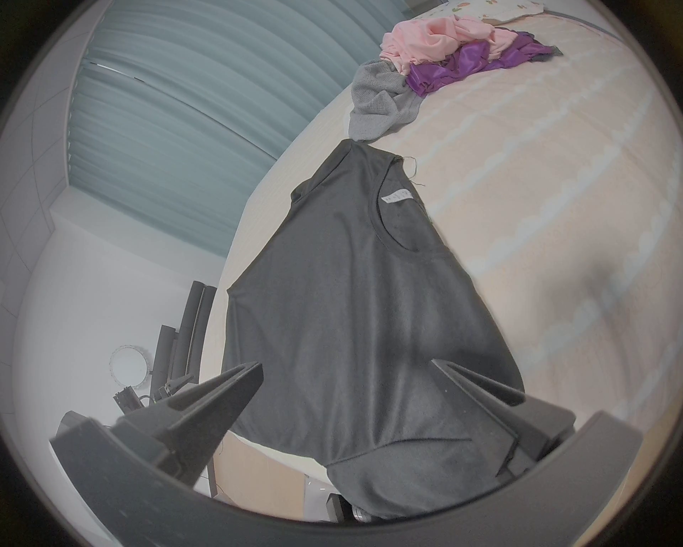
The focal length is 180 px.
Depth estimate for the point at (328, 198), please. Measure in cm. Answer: Depth: 30.9 cm.
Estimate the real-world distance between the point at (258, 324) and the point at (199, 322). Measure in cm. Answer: Looks like 211.9 cm.
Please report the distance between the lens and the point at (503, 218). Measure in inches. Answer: Roughly 4.7 in.
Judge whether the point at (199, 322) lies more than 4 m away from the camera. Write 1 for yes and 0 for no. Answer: 0
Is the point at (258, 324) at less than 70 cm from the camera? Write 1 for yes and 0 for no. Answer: 1
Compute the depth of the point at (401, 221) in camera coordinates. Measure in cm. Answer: It's 18.3 cm away.
